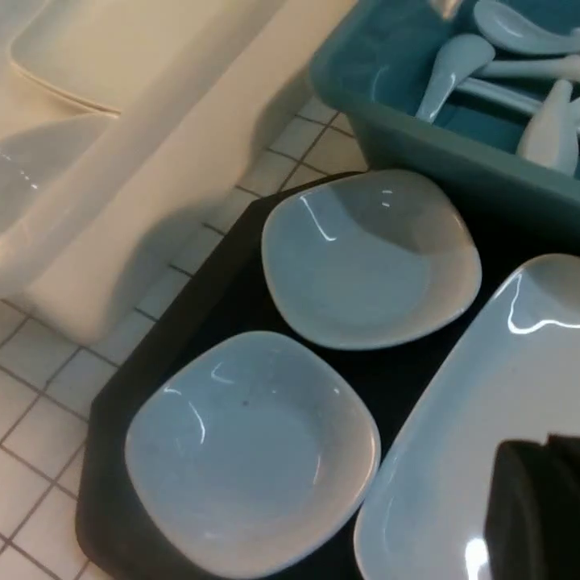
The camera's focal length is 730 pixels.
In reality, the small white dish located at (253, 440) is 127 mm wide.
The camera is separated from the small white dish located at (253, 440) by 423 mm.
